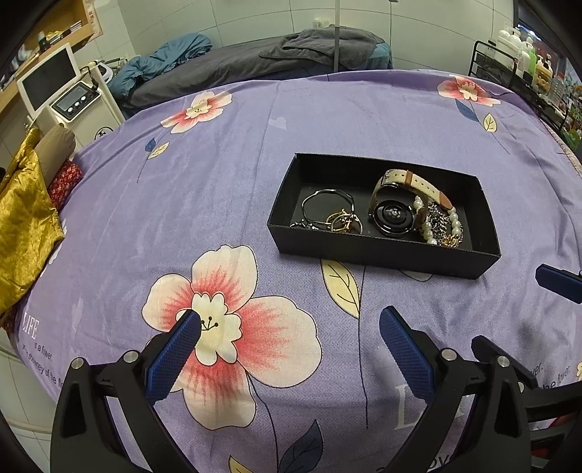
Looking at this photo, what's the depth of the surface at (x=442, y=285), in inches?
6.2 inches
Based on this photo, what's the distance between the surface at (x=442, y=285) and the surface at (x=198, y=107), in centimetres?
54.7 centimetres
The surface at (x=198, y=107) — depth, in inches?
16.0 inches
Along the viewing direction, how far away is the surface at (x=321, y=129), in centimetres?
29.5 centimetres
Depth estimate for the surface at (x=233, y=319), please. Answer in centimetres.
17.2 centimetres
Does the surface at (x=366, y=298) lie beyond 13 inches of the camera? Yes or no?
No
